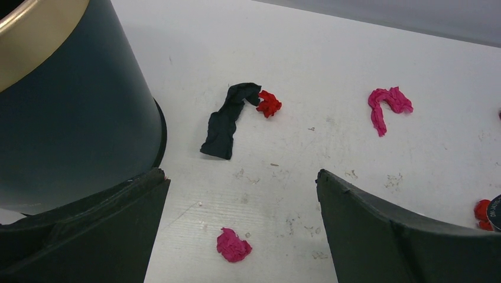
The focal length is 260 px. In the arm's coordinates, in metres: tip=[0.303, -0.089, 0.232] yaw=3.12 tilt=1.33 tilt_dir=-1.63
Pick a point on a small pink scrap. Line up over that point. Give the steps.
Small pink scrap: at (234, 247)
Going straight down, the gripper lands at: (225, 225)
Offset right in the picture ≈ 0.012 m
Offset up in the picture ≈ -0.030 m
Picture right, in the arm's axes = (cos(yaw), sin(yaw)) = (cos(3.12), sin(3.12)) = (-1.000, 0.022)
Picture up, in the arm's axes = (-sin(yaw), cos(yaw)) = (-0.022, -1.000)
Move = offset right * picture right + offset up * picture up = 0.012 * (-1.000, 0.022) + (-0.030) * (-0.022, -1.000) = (-0.011, 0.030) m
Goal = tip + move = (0.303, -0.089) + (-0.011, 0.030) = (0.292, -0.059) m
Distance to move = sqrt((-0.011)^2 + 0.030^2) = 0.032 m
Lined up before moving (within 0.02 m)? 0.032 >= 0.02, so no
